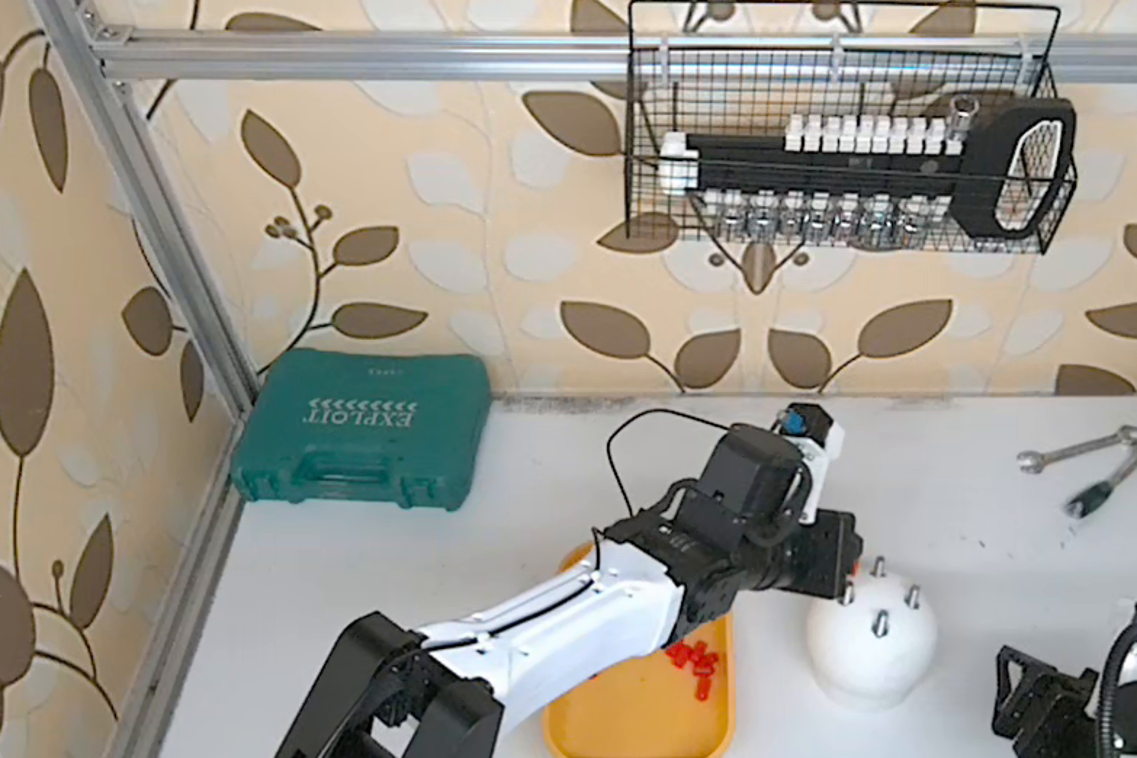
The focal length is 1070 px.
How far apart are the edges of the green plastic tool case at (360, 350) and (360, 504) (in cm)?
20.1
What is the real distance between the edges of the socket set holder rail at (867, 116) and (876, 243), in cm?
10.8
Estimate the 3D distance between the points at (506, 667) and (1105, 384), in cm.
95.7
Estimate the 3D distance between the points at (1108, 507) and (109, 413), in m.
0.99
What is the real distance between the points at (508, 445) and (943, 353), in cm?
50.4
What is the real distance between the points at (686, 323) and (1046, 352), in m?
0.41
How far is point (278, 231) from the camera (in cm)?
110.1
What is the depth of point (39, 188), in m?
0.91
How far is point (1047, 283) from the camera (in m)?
1.15
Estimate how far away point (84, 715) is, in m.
0.97
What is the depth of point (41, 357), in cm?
91.7
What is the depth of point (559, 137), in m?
1.01
